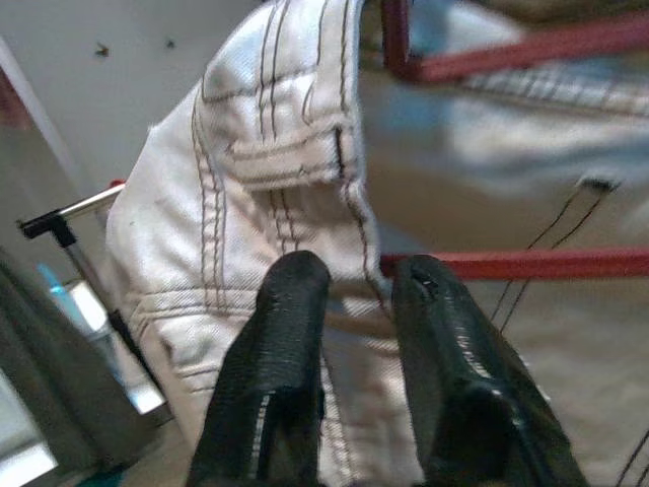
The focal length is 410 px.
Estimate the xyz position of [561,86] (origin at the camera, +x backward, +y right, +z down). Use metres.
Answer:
(-0.111, 0.064, -0.043)

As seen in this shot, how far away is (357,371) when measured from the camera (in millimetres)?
117

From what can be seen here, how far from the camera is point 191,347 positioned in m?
0.136

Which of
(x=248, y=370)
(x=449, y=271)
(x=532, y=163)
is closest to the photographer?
(x=248, y=370)

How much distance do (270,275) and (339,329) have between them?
36 millimetres

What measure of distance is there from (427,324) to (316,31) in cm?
7.6

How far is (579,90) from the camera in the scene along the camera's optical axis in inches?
4.34

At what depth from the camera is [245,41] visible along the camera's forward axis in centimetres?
11.3

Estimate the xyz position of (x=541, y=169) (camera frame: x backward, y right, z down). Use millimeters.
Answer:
(-119, 62, -22)

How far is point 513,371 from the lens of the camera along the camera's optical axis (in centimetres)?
6.4

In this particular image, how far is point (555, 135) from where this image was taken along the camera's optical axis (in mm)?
115

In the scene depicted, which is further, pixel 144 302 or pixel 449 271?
pixel 144 302

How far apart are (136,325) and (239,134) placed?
8.0 cm

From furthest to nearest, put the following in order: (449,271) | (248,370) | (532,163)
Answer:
(532,163)
(449,271)
(248,370)

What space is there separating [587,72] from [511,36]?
0.073 ft

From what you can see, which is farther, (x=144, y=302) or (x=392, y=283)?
(x=144, y=302)

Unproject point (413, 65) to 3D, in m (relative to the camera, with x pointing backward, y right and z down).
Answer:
(-0.114, 0.024, -0.050)

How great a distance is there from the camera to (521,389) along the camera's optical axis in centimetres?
6.2

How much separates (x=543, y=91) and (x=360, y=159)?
0.193ft

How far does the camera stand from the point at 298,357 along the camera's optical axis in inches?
2.57

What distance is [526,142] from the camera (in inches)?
4.57
